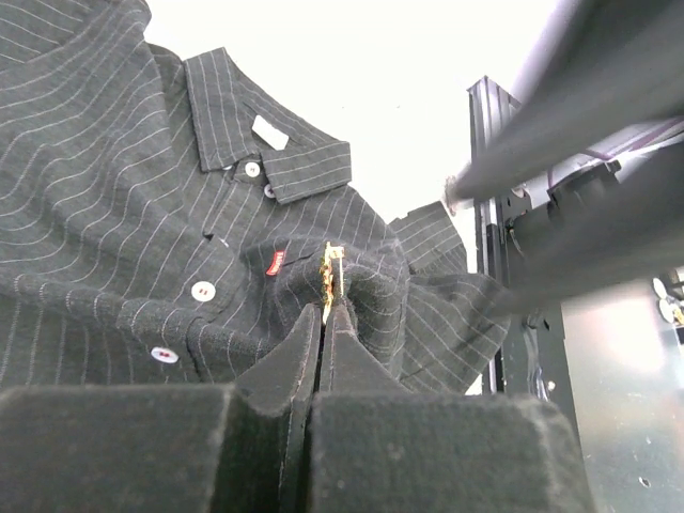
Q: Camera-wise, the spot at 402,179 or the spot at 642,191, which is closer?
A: The spot at 642,191.
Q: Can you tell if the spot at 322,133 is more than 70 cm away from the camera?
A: No.
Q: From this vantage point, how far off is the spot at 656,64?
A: Approx. 7 cm.
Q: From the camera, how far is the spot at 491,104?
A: Approx. 68 cm.
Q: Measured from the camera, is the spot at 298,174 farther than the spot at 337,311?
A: Yes.
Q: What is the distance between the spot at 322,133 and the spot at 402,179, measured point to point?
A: Approx. 11 cm.
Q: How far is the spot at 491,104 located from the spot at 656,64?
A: Approx. 67 cm.
